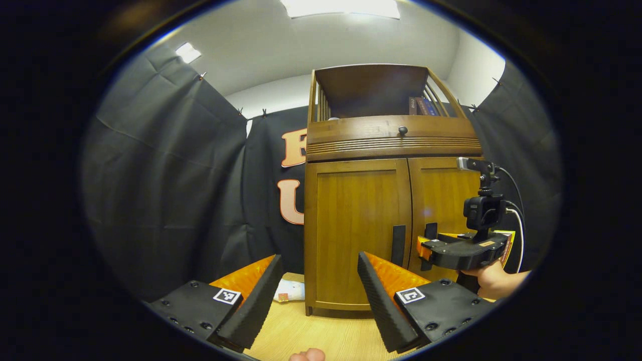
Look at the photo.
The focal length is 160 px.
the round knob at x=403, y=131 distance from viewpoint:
0.387 metres
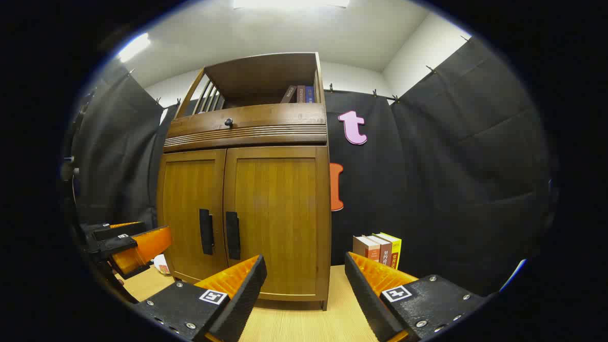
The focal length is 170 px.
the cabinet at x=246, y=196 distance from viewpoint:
0.425 metres
